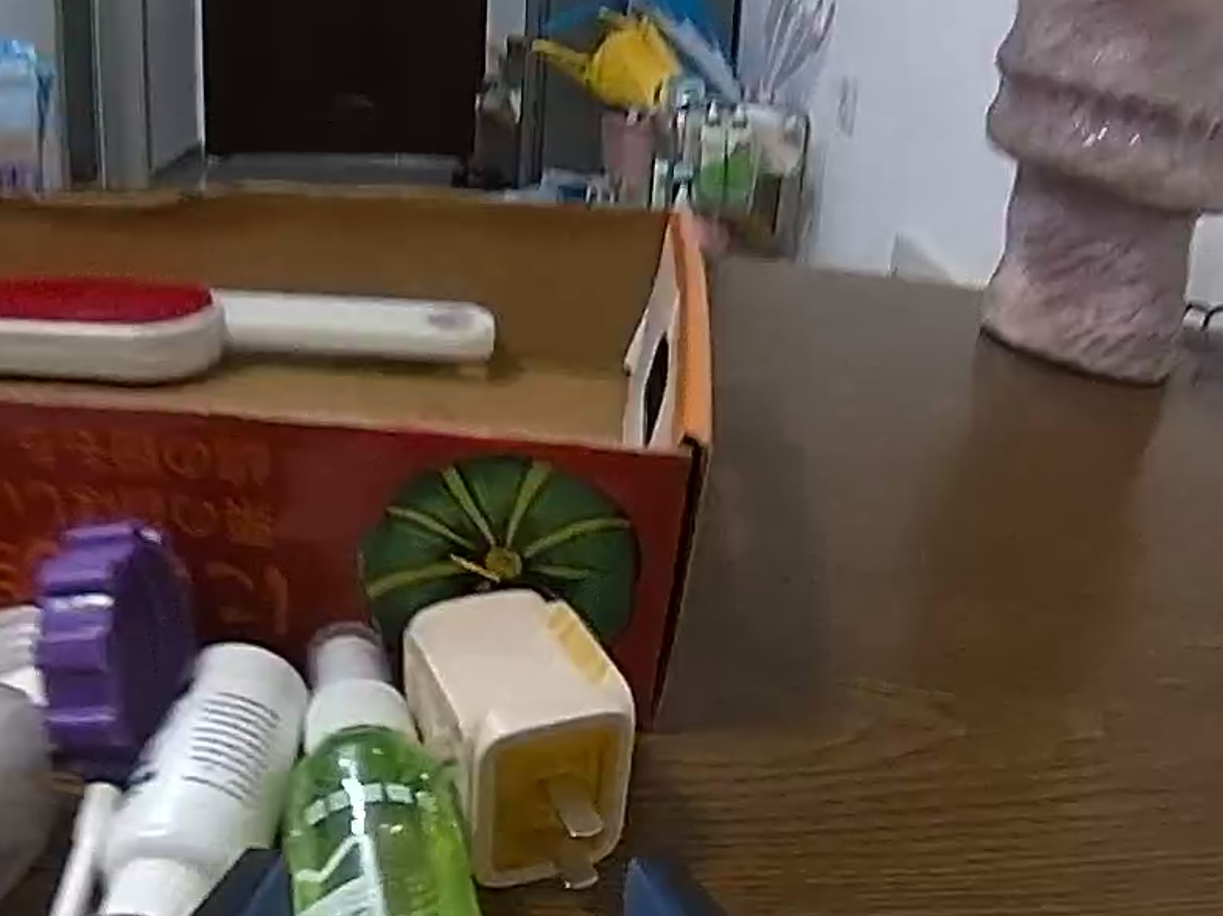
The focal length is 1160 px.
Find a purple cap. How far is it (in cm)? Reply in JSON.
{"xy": [100, 639], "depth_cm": 20.6}
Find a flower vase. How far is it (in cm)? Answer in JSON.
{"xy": [1119, 134], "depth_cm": 43.0}
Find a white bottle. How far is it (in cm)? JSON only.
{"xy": [209, 772], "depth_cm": 20.3}
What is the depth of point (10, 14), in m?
2.751
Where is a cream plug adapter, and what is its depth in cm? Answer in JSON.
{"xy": [528, 741], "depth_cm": 19.7}
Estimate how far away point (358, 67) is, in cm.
435.9
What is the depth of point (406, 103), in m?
4.430
